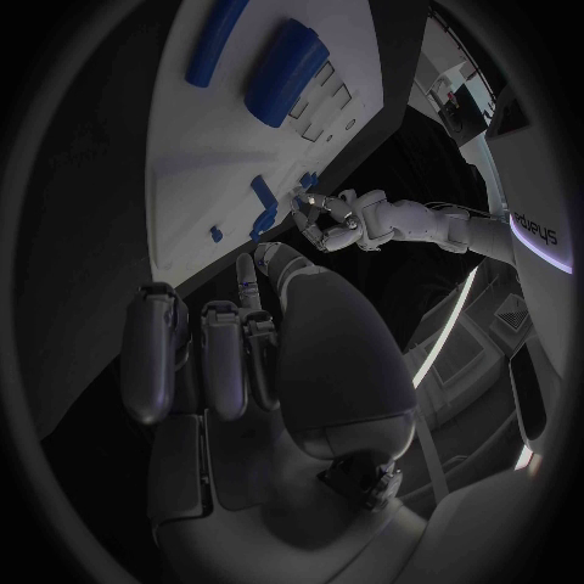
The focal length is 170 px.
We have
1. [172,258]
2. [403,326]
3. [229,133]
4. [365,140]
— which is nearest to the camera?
[229,133]

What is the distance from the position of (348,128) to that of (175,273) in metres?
0.35

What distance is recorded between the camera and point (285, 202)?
0.36 meters

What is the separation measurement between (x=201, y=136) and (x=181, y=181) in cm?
3.0

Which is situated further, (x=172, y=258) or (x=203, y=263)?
(x=203, y=263)

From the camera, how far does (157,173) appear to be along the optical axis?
0.08 meters

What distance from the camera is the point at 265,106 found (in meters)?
0.08

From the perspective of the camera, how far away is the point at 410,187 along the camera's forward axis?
1209mm

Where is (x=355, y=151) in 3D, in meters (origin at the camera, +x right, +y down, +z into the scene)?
(0.208, -0.337, 0.403)

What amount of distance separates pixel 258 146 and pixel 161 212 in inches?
4.29

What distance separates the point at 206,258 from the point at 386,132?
66.7cm

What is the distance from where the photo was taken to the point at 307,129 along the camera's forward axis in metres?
0.14

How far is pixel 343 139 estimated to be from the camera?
26.4cm

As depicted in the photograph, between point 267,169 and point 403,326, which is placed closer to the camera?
point 267,169

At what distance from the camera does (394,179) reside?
3.797 feet

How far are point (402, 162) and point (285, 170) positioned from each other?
5.722 feet

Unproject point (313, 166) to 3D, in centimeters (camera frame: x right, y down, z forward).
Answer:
(5.2, -19.7, 28.7)

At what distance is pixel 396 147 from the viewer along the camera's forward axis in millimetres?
1194

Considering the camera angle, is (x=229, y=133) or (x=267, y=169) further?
(x=267, y=169)

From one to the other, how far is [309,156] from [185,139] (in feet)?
0.71

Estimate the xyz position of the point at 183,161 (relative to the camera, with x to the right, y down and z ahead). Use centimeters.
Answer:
(-7.4, -7.4, 9.0)

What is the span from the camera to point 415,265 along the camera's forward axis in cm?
108.4

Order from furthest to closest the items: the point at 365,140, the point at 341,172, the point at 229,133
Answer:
the point at 341,172
the point at 365,140
the point at 229,133
